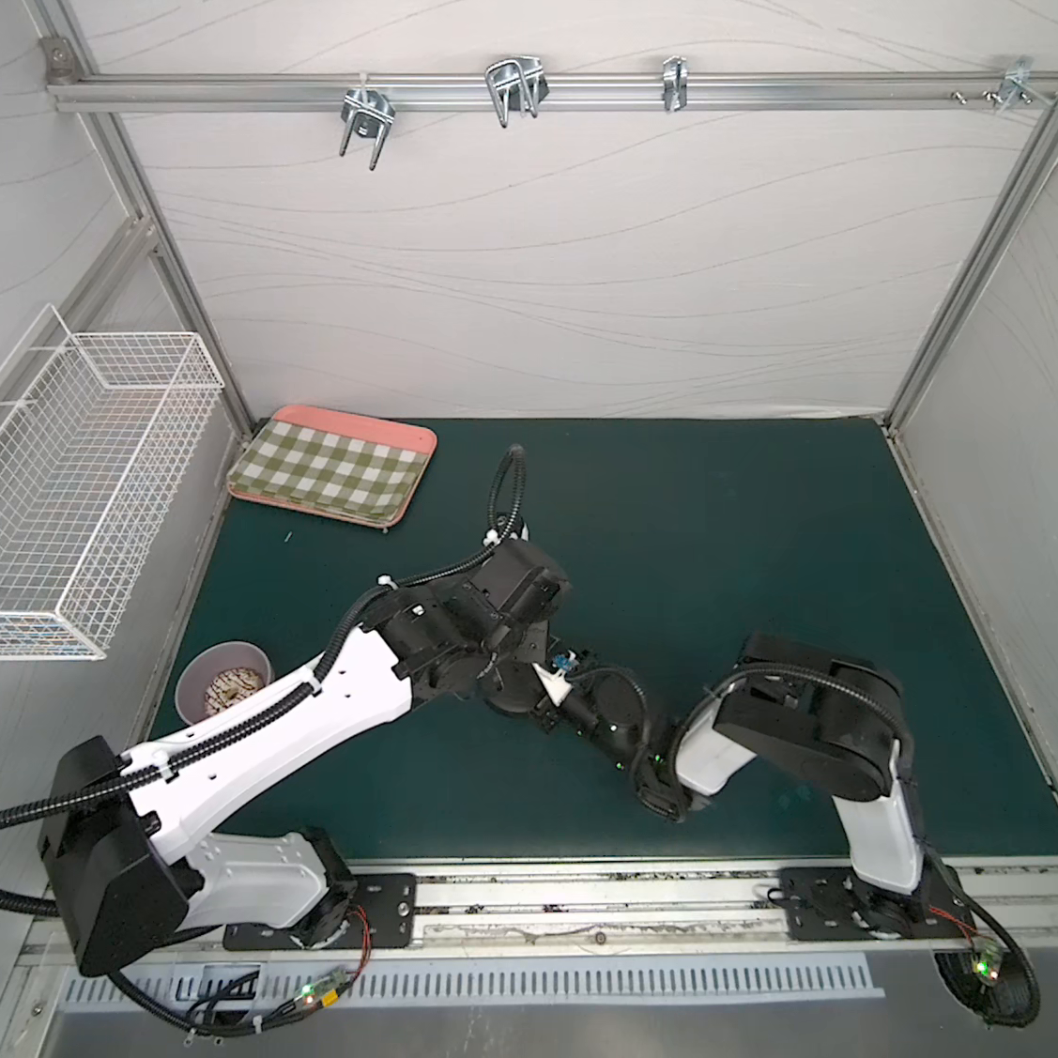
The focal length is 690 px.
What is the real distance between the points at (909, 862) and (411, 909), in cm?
50.9
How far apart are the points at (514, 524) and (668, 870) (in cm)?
48.9
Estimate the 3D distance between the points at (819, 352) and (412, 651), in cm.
93.5
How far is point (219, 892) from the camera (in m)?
0.496
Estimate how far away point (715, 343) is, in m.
1.163
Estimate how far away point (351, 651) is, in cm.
50.4
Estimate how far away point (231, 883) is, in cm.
51.5
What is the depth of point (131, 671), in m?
0.933
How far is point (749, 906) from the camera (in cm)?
77.3
